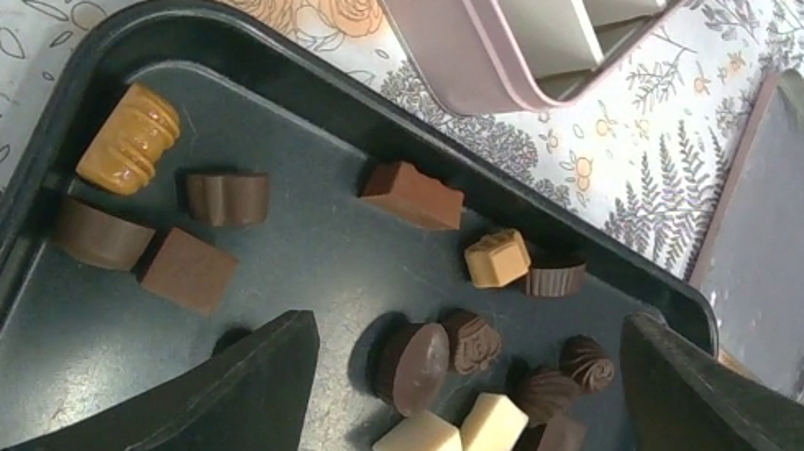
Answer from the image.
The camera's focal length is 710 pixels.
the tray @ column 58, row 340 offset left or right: left: 0.124 m
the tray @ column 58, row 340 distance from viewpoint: 0.209 m
